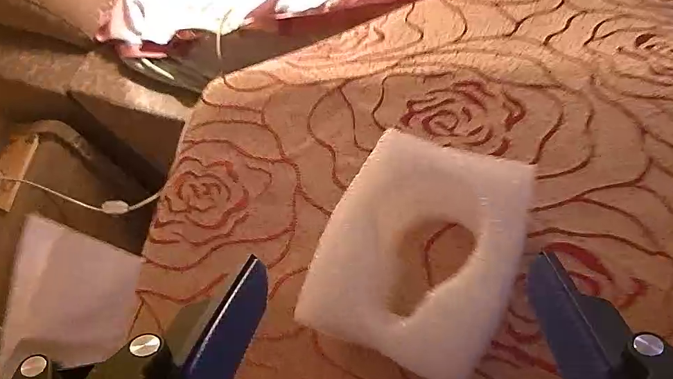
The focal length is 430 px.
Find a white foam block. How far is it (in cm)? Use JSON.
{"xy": [410, 180], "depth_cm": 14.9}
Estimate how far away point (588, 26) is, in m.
0.237
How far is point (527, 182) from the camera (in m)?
0.139
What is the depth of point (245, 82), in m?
0.258
